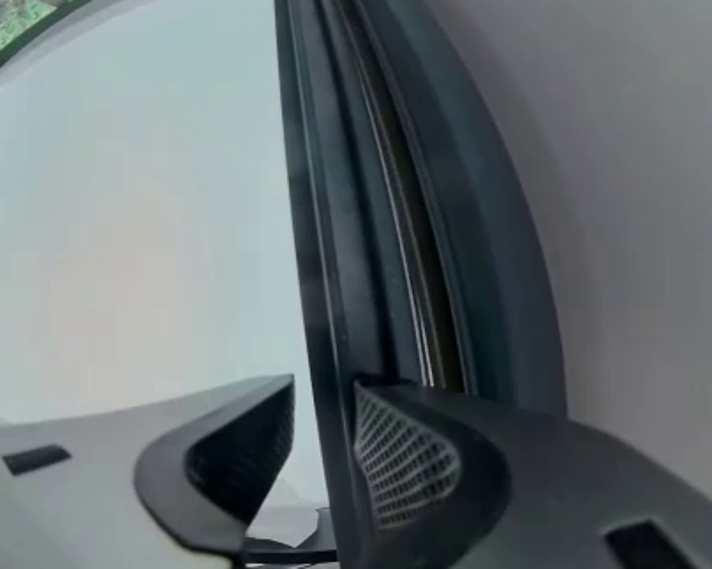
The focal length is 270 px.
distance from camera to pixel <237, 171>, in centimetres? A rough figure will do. 22
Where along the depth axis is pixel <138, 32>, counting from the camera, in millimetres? 212
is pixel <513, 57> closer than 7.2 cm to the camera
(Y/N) N
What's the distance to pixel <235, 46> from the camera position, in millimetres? 229
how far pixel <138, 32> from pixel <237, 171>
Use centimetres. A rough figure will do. 34
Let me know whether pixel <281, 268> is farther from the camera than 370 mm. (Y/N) N
